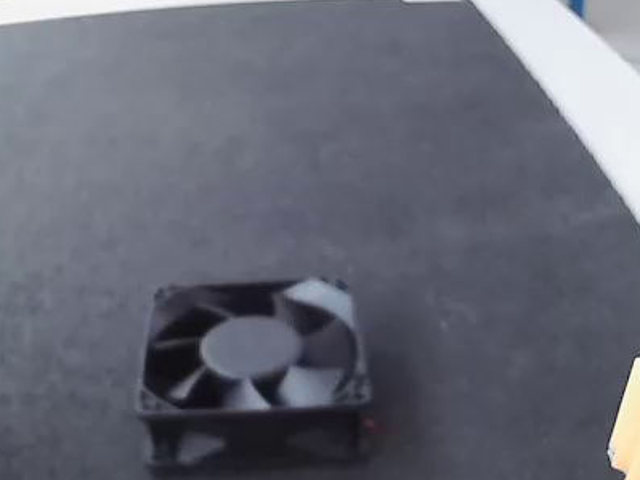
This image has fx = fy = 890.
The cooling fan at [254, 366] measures 9.2 cm across.
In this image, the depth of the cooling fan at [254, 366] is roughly 36.3 cm.
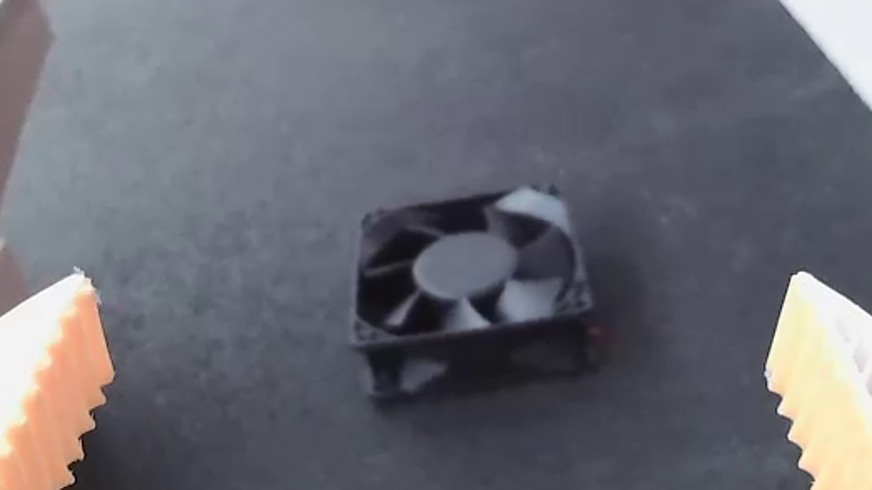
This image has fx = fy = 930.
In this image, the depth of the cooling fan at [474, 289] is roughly 36.0 cm.
